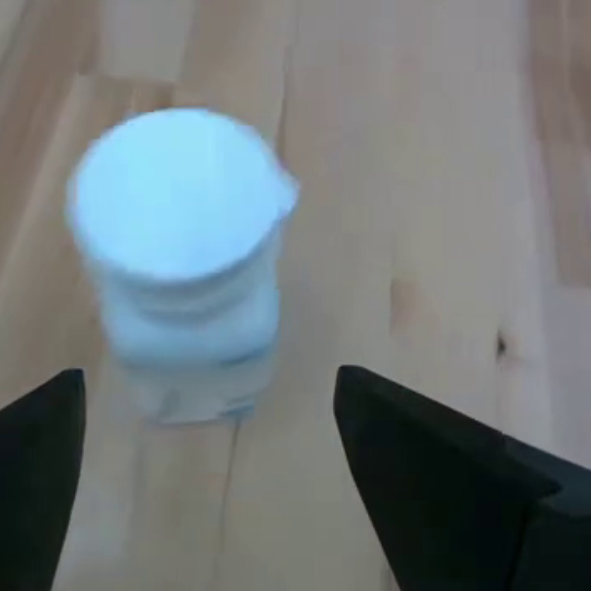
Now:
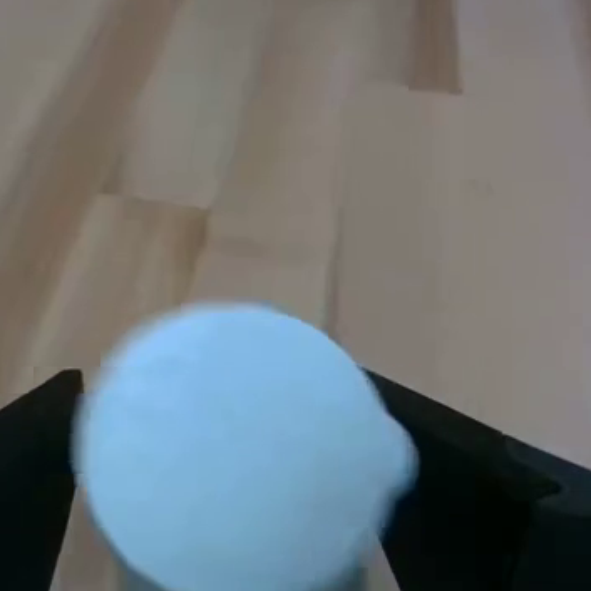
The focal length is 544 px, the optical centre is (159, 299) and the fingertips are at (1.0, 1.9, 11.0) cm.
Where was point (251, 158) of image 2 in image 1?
[212, 35]
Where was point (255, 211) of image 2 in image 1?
[215, 82]
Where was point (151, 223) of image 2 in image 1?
[123, 99]
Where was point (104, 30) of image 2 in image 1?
out of view
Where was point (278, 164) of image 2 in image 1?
[236, 39]
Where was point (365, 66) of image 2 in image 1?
out of view
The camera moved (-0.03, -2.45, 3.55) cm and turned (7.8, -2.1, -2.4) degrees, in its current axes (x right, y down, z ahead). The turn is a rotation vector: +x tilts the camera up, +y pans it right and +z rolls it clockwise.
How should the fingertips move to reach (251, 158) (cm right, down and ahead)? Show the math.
Match in image 1: (212, 35)
Lens distortion: small
Corrected for the turn = (212, 35) rotated by (-7.8, 2.1, 2.4) degrees = (238, 123)
Parallax in y = 123 - 158 = -35 px
Pixels from centre = 123 - 299 = -176 px
Depth = (focal length * move down - pixels from centre * move ahead) / parallax = (544 * (-2.45) - (-176) * 3.55) / (-35) = (-1332.8 - (-624.8)) / (-35) = -708 / (-35) = 20.2 cm
Right of the camera = (x - centre x) * depth / focal length = (251 - 159) * 20.2 / 544 = 3.4 cm
Down from the camera = (y - centre y) * depth / focal length = (158 - 299) * 20.2 / 544 = -5.2 cm
From the fingertips = (right, down, depth) - fingertips = (3.4, -5.2, 20.2) - (1.0, 1.9, 11.0) = (2.4, -7.1, 9.2) cm
Is that point where the fingertips would close? no
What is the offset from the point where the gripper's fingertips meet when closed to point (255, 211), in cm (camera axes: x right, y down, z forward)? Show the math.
Match in image 1: (215, 82)
Lens distortion: small
Corrected for the turn = (215, 82) rotated by (-7.8, 2.1, 2.4) degrees = (240, 166)
Parallax in y = 166 - 211 = -45 px
Pixels from centre = 166 - 299 = -133 px
Depth = (focal length * move down - pixels from centre * move ahead) / parallax = (544 * (-2.45) - (-133) * 3.55) / (-45) = (-1332.8 - (-472.15)) / (-45) = -860.65 / (-45) = 19.1 cm
Right of the camera = (x - centre x) * depth / focal length = (255 - 159) * 19.1 / 544 = 3.4 cm
Down from the camera = (y - centre y) * depth / focal length = (211 - 299) * 19.1 / 544 = -3.1 cm
From the fingertips = (right, down, depth) - fingertips = (3.4, -3.1, 19.1) - (1.0, 1.9, 11.0) = (2.4, -5.0, 8.1) cm
Is that point where the fingertips would close? no
